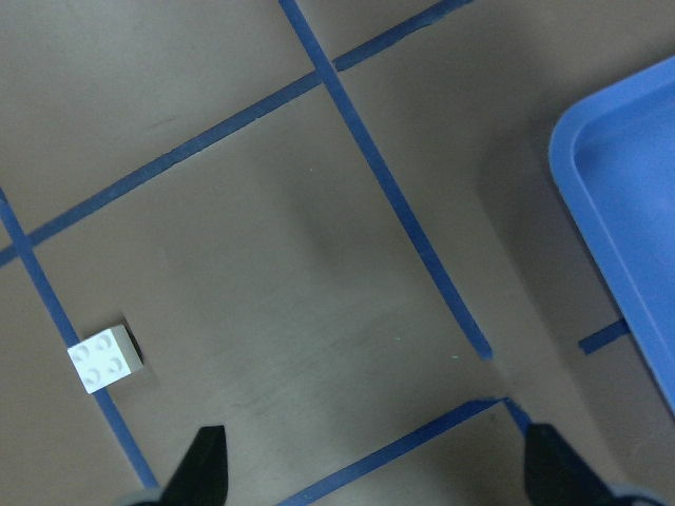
Which side should I shove the blue tray at x=613, y=142 from, left or right, so it slides out of the frame across the closer side edge? left
If this photo were placed immediately to the right of another photo, would the block at x=107, y=357 be closer to the join than to this photo's outer edge? yes
If a tool sits on the left side of the block at x=107, y=357 in the camera's view and pushes it sideways, will the block at x=107, y=357 move away from the gripper? no
